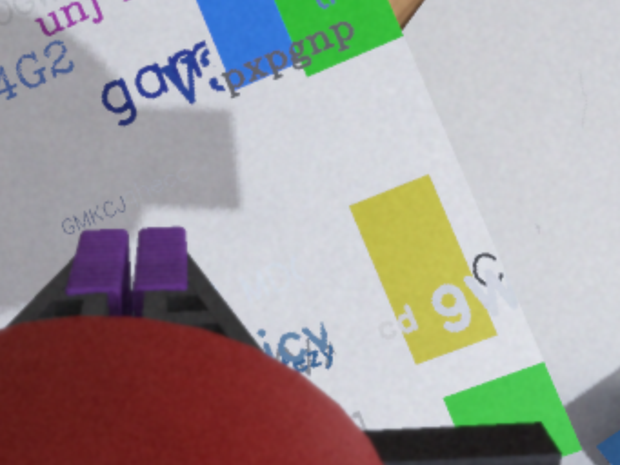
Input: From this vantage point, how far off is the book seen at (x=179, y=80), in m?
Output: Estimated at 0.200 meters.
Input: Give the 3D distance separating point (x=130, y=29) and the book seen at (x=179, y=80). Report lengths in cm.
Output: Best guess: 1.9 centimeters.
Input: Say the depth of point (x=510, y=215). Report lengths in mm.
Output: Looks like 221 millimeters.
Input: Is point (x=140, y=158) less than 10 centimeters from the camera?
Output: no
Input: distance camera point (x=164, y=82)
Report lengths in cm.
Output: The depth is 20.0 centimeters.
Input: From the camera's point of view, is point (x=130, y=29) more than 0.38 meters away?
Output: no
